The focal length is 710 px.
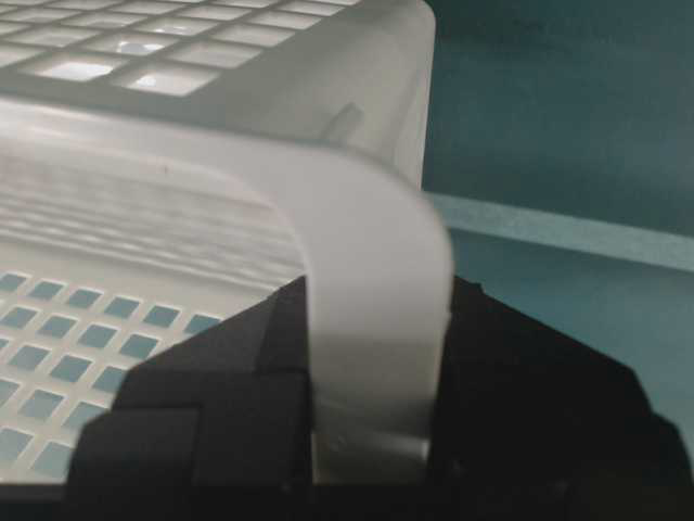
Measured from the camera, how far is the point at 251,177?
0.085 meters

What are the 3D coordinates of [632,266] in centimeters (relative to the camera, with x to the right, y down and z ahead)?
(9.2, -0.1, 22.2)

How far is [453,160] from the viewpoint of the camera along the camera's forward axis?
0.219 meters

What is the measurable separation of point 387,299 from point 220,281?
0.554ft

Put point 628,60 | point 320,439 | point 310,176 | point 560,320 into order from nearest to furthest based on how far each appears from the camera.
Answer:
point 310,176 → point 320,439 → point 628,60 → point 560,320

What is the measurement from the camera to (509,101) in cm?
20.4

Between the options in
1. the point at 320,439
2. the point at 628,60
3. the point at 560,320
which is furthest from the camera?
the point at 560,320

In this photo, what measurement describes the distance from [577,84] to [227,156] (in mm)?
142

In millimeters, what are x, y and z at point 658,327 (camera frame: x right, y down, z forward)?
(104, 19, 232)

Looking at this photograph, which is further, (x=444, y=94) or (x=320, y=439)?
(x=444, y=94)

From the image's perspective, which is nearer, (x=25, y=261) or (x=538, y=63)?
(x=538, y=63)

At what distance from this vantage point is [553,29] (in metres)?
0.189

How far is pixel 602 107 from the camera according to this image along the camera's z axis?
197 mm

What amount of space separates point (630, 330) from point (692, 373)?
27 mm

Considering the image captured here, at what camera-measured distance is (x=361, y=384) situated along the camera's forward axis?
0.326 feet

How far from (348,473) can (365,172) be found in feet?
0.161

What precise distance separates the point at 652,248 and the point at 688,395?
0.203 feet

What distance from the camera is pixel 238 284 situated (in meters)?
0.252

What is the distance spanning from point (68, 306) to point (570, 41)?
0.187 m

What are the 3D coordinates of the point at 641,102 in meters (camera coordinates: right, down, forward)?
(0.082, -0.046, 0.194)

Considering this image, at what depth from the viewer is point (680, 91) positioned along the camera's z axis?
0.189m

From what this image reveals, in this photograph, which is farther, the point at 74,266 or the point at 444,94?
the point at 74,266

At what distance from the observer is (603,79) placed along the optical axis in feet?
0.633
